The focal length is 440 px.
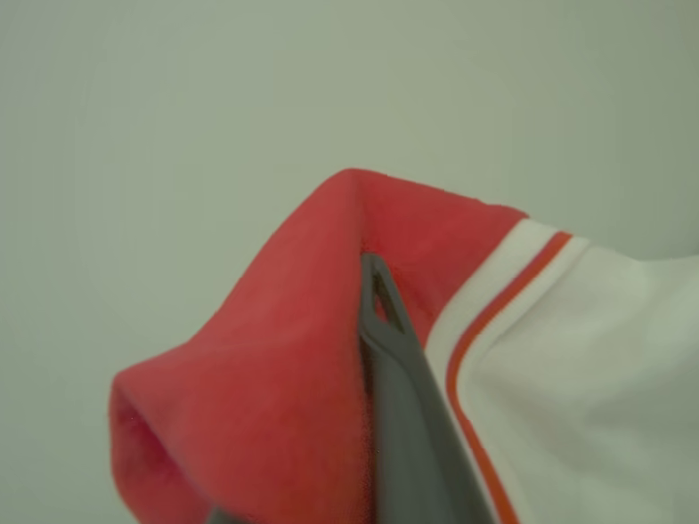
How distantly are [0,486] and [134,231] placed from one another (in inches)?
8.78

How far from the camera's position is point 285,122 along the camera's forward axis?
36.6 cm

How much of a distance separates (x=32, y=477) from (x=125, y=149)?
0.876ft

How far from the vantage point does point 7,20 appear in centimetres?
29.6

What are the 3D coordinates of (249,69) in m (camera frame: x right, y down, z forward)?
(-0.079, -0.154, 0.347)

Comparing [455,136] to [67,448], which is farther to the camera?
[455,136]

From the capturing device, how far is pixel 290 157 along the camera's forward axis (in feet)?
1.227

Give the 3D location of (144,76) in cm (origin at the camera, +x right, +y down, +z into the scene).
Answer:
(-15.0, -13.7, 31.5)

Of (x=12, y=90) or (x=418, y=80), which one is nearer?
(x=12, y=90)

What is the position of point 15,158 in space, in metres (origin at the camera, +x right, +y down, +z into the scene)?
(-0.230, -0.071, 0.290)

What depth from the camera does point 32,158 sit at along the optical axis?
29.4 centimetres

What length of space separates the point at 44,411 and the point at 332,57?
36.6 centimetres

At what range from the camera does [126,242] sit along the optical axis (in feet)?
1.088

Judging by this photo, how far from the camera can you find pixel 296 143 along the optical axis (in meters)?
0.374

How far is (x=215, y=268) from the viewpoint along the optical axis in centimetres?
36.5

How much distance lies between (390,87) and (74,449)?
406mm

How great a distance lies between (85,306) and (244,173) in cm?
16.0

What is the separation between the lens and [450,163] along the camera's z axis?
1.466 feet

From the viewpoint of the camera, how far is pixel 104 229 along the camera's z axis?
324mm

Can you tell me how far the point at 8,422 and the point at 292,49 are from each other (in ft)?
1.197
